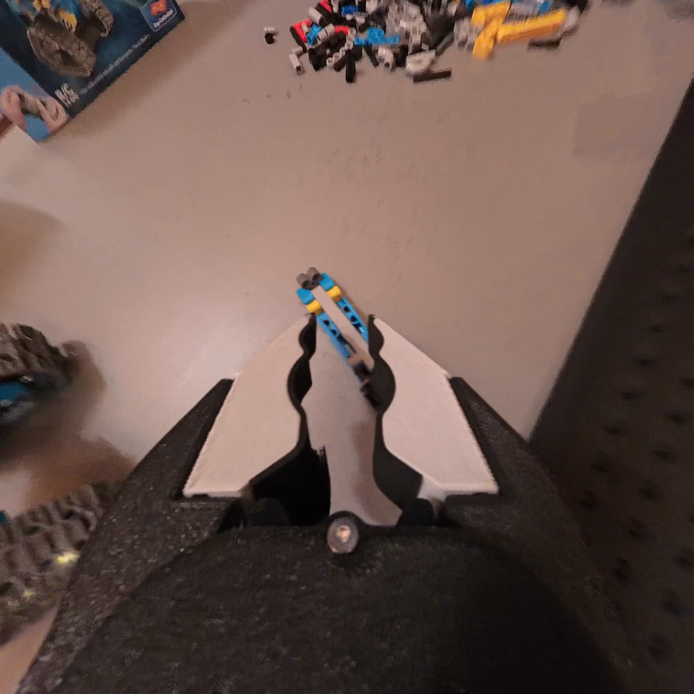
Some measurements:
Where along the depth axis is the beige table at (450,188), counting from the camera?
220 millimeters
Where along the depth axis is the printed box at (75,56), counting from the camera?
246 millimeters
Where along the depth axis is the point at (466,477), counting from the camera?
65 millimeters
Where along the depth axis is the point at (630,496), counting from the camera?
147 millimeters
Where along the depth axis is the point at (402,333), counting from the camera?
197 millimeters
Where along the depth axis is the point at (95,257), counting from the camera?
227 millimeters
